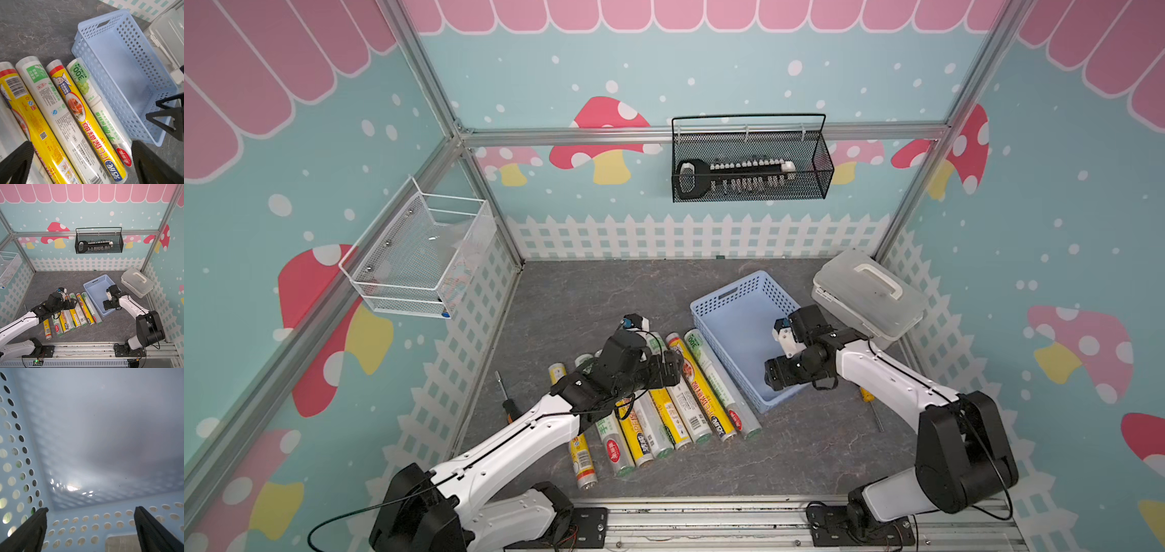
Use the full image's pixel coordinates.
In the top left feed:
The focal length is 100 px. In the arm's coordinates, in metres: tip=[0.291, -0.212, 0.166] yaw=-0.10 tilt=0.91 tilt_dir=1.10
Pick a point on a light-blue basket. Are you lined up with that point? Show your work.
Light-blue basket: at (91, 53)
Spot straight below the gripper: (53, 139)
Gap right in the picture ≈ 0.066 m
Gap up in the picture ≈ 0.180 m
Picture right, in the arm's axes = (cos(yaw), sin(yaw)) = (cos(-0.10), sin(-0.10)) = (0.995, -0.100)
Picture up, in the arm's axes = (-sin(yaw), cos(yaw)) = (0.100, 0.995)
Move = gap right * picture right + gap up * picture up = 0.066 * (0.995, -0.100) + 0.180 * (0.100, 0.995) = (0.084, 0.172) m
New position = tip + move = (0.291, -0.212) + (0.084, 0.172) = (0.375, -0.040) m
Length of the move = sqrt(0.084^2 + 0.172^2) = 0.191 m
Lined up (within 0.02 m)? 0.191 >= 0.02, so no
